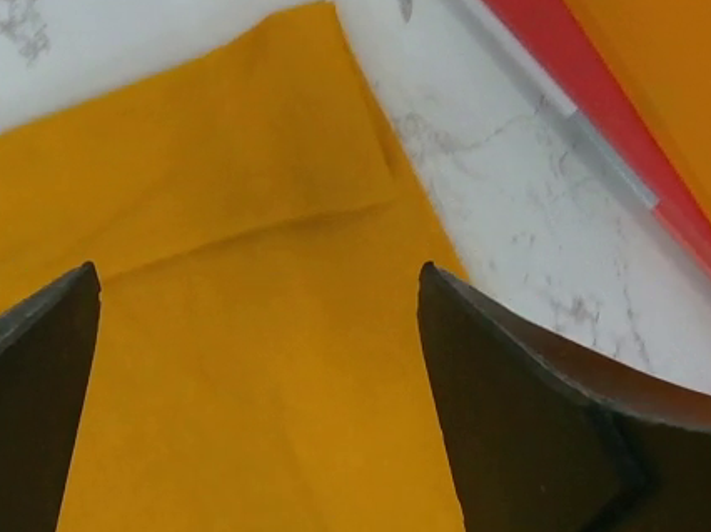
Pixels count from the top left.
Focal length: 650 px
> How far are the tips of the gripper jaws from the cloth at x=259, y=449? Round it.
11 cm.
